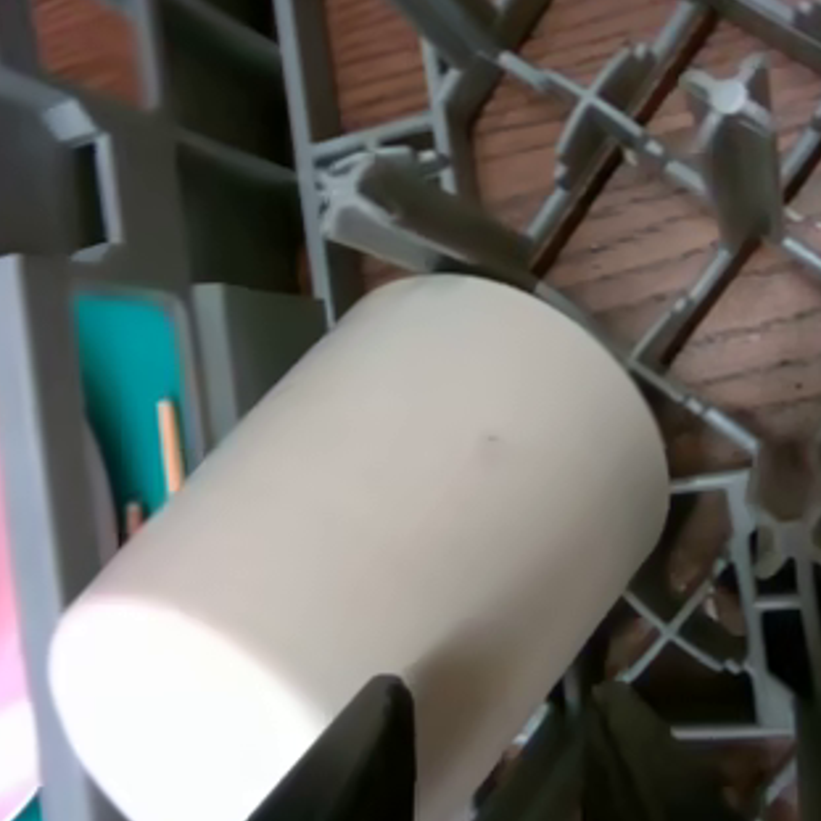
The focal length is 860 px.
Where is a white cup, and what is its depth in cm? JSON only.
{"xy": [405, 534], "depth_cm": 11.4}
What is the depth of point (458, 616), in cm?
11.4
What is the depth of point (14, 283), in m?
0.13
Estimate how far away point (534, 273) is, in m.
0.20
